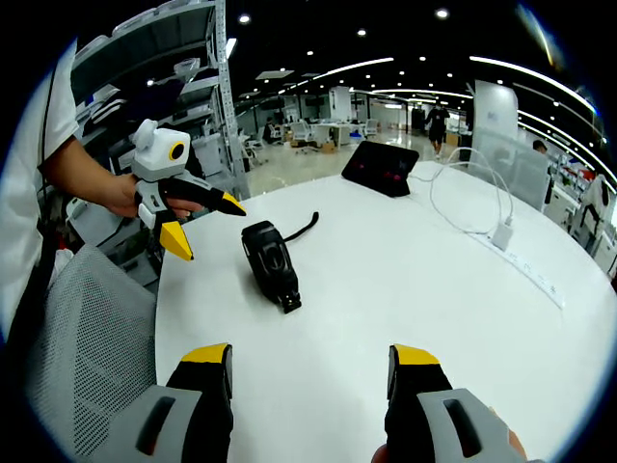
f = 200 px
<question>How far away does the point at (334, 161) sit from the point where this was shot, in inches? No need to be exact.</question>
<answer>I'd say 129 in.</answer>
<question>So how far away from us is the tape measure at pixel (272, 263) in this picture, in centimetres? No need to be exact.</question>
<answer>It's about 23 cm away.</answer>
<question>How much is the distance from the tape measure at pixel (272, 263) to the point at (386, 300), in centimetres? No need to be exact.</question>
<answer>They're about 15 cm apart.</answer>
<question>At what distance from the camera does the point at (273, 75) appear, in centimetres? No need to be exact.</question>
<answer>387 cm or so.</answer>
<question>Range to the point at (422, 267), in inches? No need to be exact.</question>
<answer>I'd estimate 11 in.</answer>
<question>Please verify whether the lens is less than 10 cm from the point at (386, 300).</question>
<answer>nope</answer>
